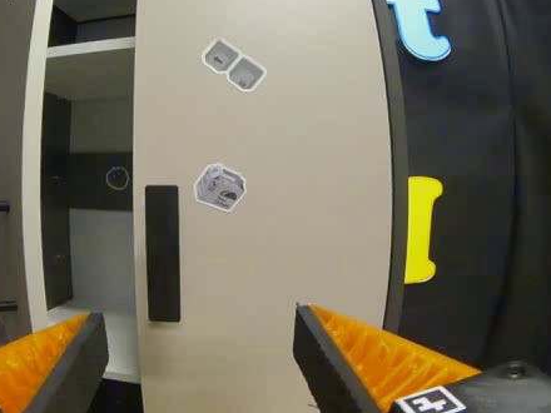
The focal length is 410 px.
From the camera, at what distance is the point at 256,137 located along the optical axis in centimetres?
34.2

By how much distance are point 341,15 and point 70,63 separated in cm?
33.7

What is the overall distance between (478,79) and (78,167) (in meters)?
1.046

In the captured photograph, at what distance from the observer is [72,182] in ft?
2.112

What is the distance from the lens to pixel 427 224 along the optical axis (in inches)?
39.52

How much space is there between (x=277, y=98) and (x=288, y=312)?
21.9cm

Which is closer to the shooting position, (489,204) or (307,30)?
(307,30)

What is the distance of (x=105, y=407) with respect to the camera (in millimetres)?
622

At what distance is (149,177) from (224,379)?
237mm

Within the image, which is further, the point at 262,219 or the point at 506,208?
the point at 506,208

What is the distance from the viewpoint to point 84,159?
63.9cm

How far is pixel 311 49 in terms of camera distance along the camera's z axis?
343 millimetres

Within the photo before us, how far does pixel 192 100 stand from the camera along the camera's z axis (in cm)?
33.2

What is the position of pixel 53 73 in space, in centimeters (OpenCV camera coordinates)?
(-30.2, -20.2, 45.9)

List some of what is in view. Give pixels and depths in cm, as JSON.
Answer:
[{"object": "cabinet", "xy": [187, 177], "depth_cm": 33.7}]

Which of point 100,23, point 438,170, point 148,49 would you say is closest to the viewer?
point 148,49

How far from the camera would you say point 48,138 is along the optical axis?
57.2cm

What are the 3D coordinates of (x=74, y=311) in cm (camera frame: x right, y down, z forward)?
(-33.2, 22.1, 61.6)
